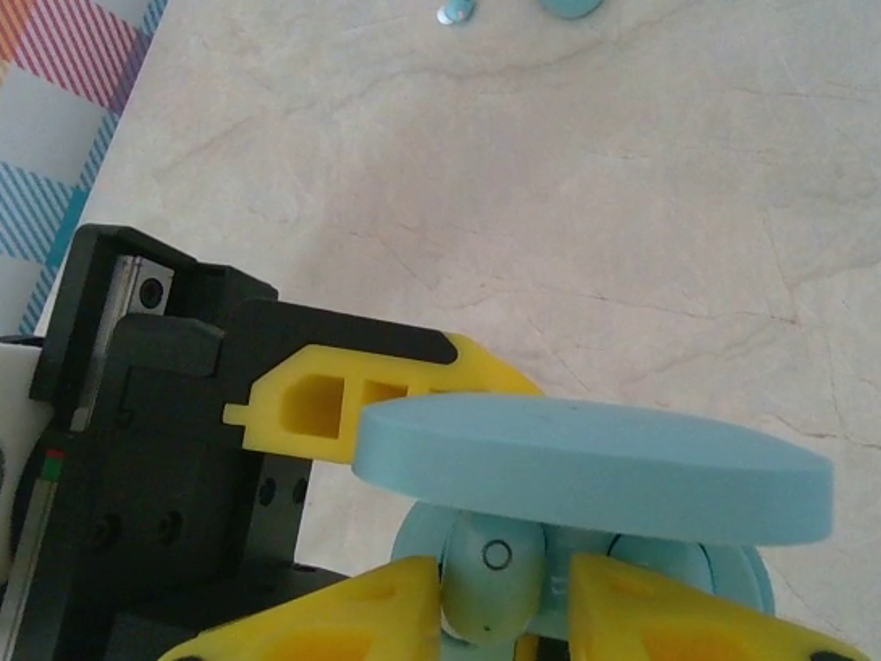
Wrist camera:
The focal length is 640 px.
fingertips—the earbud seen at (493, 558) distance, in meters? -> 0.005 meters.
